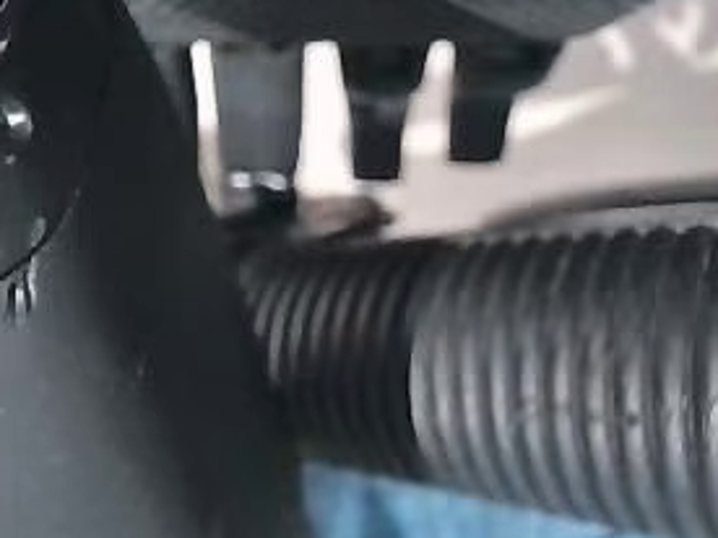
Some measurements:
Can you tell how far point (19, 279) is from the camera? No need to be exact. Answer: 2 in
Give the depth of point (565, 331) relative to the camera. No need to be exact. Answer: 3 in
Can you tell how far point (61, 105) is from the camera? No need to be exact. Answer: 2 in
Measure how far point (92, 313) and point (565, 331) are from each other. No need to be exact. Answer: 2 in
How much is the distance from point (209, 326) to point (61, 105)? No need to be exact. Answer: 1 in
